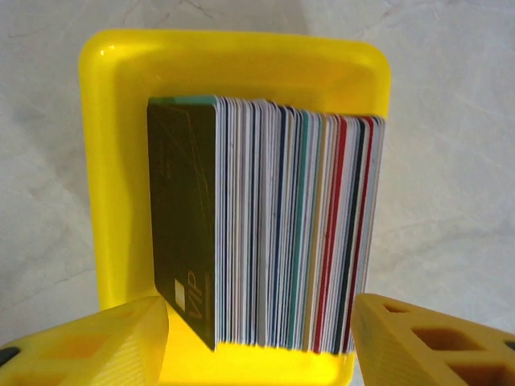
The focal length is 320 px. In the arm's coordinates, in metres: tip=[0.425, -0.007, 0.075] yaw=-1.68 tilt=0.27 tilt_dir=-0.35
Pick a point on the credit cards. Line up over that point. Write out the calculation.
Credit cards: pixel (265, 224)
Spot straight below the gripper: (256, 293)
Gap right in the picture ≈ 0.002 m
Gap up in the picture ≈ 0.024 m
Picture right, in the arm's axes = (cos(yaw), sin(yaw)) = (cos(-1.68), sin(-1.68)) = (-0.109, -0.994)
Picture up, in the arm's axes = (-sin(yaw), cos(yaw)) = (0.994, -0.109)
Move = gap right · picture right + gap up · picture up = 0.002 · (-0.109, -0.994) + 0.024 · (0.994, -0.109) = (0.024, -0.005) m
Goal = tip + move = (0.425, -0.007) + (0.024, -0.005) = (0.449, -0.012) m
Distance to move = √(0.024² + (-0.005)²) = 0.025 m
Lined up before moving (within 0.02 m)? 0.025 ≥ 0.02, so no
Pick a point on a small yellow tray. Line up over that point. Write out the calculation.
Small yellow tray: pixel (233, 55)
Spot straight below the gripper: (256, 293)
Gap right in the picture ≈ -0.006 m
Gap up in the picture ≈ 0.076 m
Picture right, in the arm's axes = (cos(yaw), sin(yaw)) = (cos(-1.68), sin(-1.68)) = (-0.109, -0.994)
Picture up, in the arm's axes = (-sin(yaw), cos(yaw)) = (0.994, -0.109)
Move = gap right · picture right + gap up · picture up = -0.006 · (-0.109, -0.994) + 0.076 · (0.994, -0.109) = (0.076, -0.002) m
Goal = tip + move = (0.425, -0.007) + (0.076, -0.002) = (0.501, -0.009) m
Distance to move = √(0.076² + (-0.002)²) = 0.076 m
Lined up before moving (within 0.02 m)? 0.076 ≥ 0.02, so no
